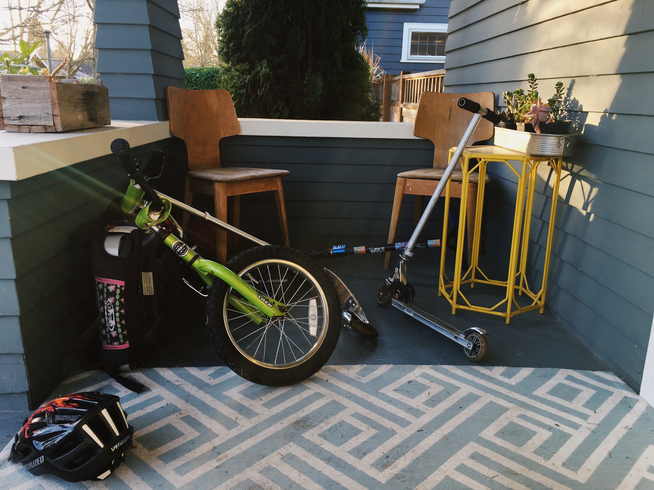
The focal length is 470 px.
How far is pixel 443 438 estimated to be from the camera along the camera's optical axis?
1.34 m

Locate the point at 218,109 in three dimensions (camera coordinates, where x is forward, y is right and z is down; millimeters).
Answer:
(2736, -628, -785)

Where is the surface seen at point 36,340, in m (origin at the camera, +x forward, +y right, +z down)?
(1.41, -0.86, 0.29)

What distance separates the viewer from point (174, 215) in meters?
2.76

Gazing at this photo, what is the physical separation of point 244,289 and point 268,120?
1.57 metres

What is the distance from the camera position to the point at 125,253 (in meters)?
1.51

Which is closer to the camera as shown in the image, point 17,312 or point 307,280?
point 17,312

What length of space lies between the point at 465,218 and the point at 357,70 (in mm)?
1983

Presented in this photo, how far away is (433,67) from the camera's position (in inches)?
304

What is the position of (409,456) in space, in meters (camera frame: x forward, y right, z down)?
(1.27, 0.22, 0.57)

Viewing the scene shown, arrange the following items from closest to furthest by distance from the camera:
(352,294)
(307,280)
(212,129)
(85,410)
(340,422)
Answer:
(85,410)
(340,422)
(307,280)
(352,294)
(212,129)

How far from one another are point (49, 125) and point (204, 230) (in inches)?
43.5

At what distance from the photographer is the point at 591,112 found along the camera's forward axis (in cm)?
185

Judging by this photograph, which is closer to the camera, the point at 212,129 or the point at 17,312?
the point at 17,312

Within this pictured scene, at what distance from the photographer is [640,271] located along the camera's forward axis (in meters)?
1.58

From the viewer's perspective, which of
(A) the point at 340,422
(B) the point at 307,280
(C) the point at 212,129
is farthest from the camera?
(C) the point at 212,129

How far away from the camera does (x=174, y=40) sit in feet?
8.95

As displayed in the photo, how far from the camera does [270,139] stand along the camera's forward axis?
9.52 feet

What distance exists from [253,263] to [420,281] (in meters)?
1.22

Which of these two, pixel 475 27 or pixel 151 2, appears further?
pixel 475 27

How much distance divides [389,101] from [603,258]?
3.86 m

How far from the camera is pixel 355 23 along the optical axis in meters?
3.97

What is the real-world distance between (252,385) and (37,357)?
2.15 ft
